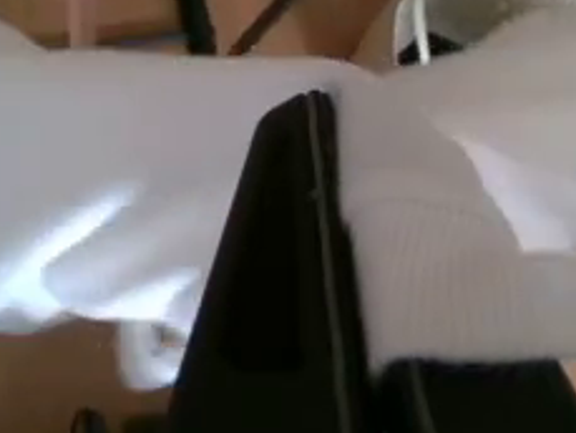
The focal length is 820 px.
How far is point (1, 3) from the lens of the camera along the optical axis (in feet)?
4.031

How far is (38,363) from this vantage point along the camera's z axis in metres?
1.194

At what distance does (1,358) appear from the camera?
46.42 inches

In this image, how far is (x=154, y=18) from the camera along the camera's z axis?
1.298 m

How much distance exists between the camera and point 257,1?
4.443 ft

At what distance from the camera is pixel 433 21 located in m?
1.424
